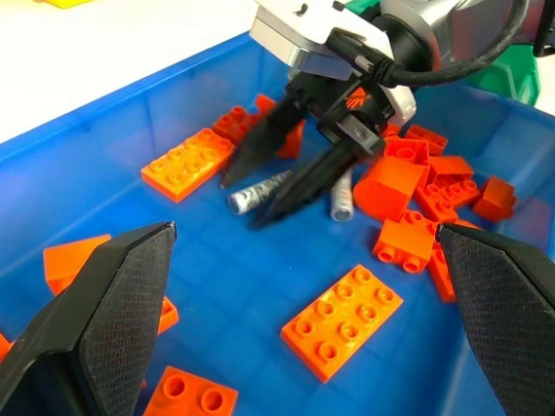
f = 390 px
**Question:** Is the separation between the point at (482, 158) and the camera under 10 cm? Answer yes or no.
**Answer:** No.

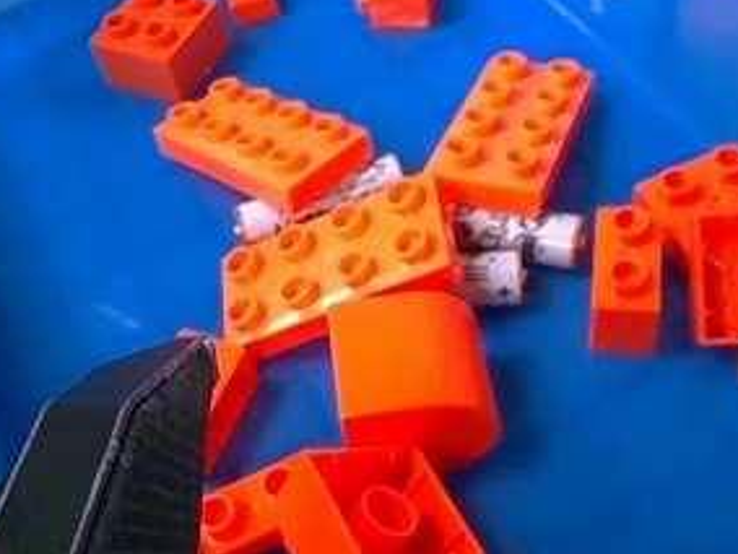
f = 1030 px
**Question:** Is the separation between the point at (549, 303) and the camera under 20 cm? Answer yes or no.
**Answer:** No.

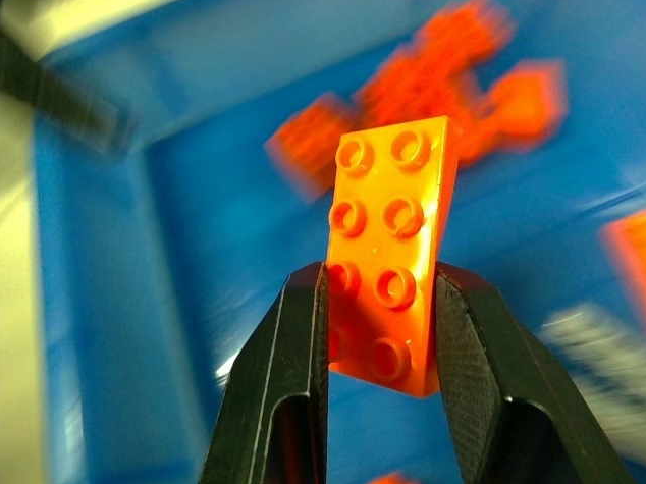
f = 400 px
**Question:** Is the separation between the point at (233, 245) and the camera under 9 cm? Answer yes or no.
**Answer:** No.

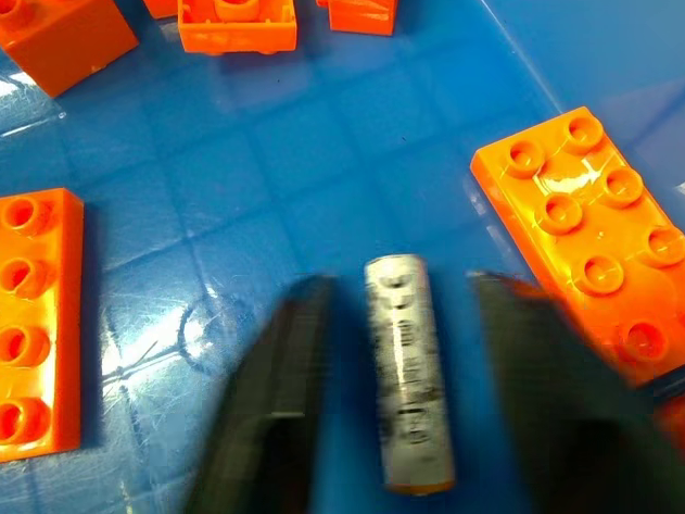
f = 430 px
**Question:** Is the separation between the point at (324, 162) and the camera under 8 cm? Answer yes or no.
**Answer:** No.

